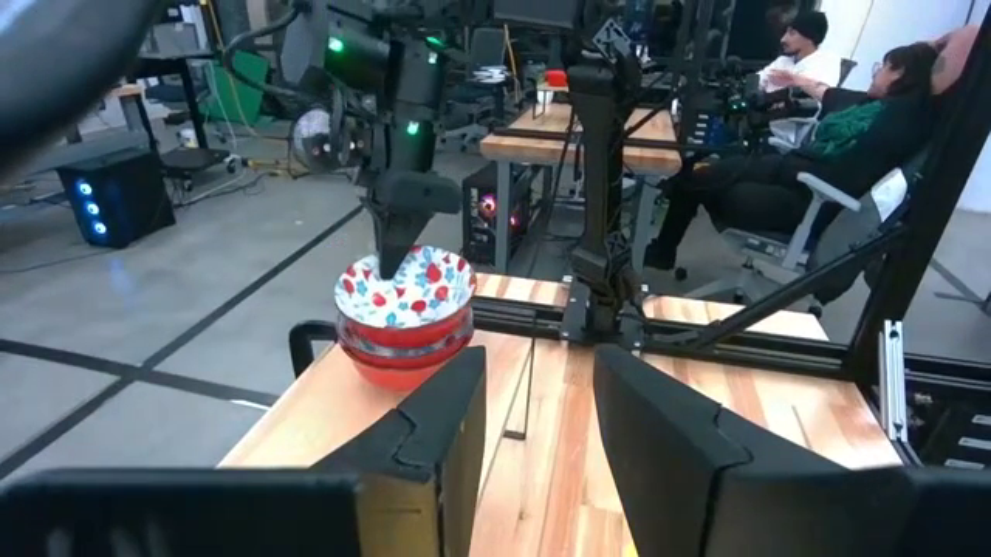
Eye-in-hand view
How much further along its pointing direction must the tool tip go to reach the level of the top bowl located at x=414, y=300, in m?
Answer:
0.339 m
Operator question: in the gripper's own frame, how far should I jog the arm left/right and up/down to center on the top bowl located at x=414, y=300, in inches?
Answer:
3.6 in to the left, 4.7 in down
